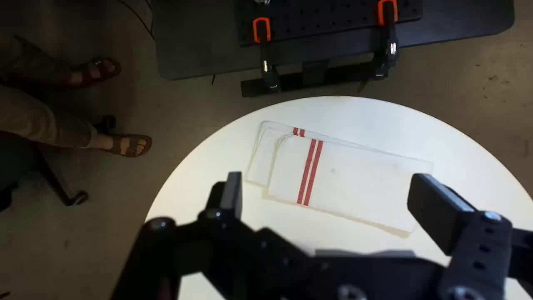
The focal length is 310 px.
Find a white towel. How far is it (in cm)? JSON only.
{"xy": [347, 180], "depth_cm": 64.2}
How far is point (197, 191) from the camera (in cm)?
71.3
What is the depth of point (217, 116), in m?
1.667
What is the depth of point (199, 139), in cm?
169.0
